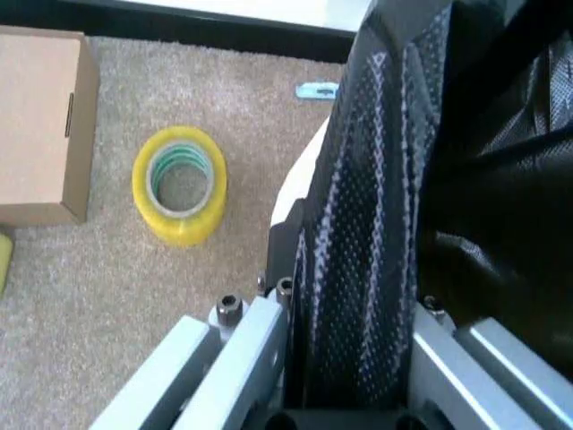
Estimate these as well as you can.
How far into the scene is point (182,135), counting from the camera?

The depth is 40.1 centimeters.

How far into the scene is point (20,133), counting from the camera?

The depth is 33.8 centimeters.

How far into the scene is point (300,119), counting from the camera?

The depth is 50.1 centimeters.

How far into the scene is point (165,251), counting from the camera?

The depth is 39.4 centimeters.

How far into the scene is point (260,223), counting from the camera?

The depth is 43.5 centimeters.

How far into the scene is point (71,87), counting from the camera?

The depth is 37.0 centimeters.

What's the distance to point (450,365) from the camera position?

Around 6.8 centimeters.

